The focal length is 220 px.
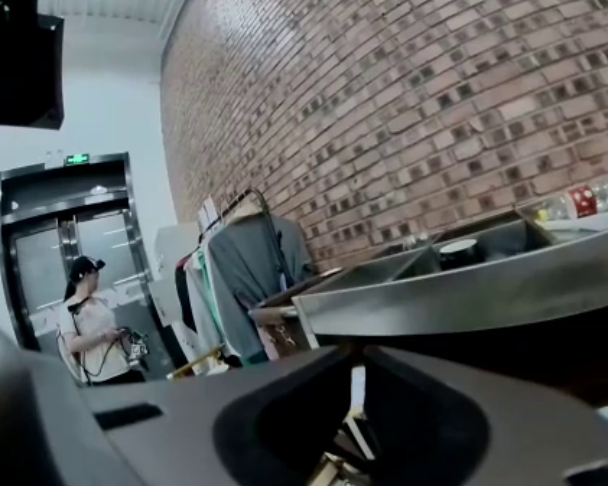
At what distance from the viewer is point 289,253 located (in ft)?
3.318

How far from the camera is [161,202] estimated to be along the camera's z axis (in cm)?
285.2

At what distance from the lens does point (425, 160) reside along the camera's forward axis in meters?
0.591

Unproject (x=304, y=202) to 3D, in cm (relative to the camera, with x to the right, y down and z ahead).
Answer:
(-0.3, -19.2, 103.6)

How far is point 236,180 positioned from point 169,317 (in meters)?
1.365

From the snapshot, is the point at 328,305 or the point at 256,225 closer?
the point at 328,305

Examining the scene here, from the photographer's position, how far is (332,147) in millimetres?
842

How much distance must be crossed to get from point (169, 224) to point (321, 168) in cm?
274.3

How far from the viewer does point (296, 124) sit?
957 millimetres

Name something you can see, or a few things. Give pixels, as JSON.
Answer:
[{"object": "person", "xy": [93, 317]}]

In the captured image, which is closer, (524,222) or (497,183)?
(524,222)

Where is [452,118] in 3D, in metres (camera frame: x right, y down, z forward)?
(0.427, -0.380, 0.494)

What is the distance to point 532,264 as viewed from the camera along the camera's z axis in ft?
0.434

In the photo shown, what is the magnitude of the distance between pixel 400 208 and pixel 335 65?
0.649 meters

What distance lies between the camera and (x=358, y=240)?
33.67 inches

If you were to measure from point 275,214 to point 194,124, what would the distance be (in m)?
1.484

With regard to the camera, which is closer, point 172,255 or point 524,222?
point 524,222

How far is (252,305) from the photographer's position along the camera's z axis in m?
0.876
